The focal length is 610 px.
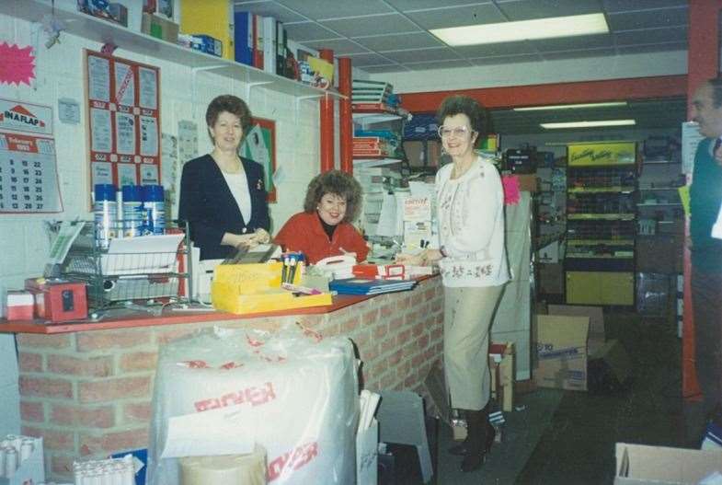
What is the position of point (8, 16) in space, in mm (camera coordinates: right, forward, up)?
(-1522, 2652, 977)

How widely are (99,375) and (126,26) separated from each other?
6.36 feet

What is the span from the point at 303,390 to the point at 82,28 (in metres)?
2.15

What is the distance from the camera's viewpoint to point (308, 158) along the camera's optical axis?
16.9ft

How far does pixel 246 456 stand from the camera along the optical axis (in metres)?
1.57

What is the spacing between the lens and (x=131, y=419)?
6.48ft

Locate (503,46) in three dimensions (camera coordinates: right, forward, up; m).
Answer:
(1.20, 5.15, 1.64)

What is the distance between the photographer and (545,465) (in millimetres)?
3102

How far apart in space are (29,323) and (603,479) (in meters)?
2.55

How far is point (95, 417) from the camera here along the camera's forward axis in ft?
6.30

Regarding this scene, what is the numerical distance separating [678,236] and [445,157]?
525 cm

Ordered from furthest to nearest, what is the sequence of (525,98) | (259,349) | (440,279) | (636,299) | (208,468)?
(636,299) > (525,98) > (440,279) > (259,349) > (208,468)

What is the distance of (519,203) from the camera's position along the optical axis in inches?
173

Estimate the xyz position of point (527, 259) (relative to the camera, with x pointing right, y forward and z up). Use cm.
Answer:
(121, 445, -12)

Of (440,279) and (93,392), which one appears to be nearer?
(93,392)

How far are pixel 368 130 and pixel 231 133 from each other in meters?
2.88

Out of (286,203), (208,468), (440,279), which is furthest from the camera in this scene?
(286,203)

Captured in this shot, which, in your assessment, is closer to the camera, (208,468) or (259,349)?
(208,468)

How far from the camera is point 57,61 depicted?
2.90 meters

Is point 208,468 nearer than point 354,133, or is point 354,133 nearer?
point 208,468

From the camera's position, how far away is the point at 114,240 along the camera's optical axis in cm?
201

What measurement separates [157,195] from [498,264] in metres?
1.54

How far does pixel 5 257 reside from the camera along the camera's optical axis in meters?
2.68
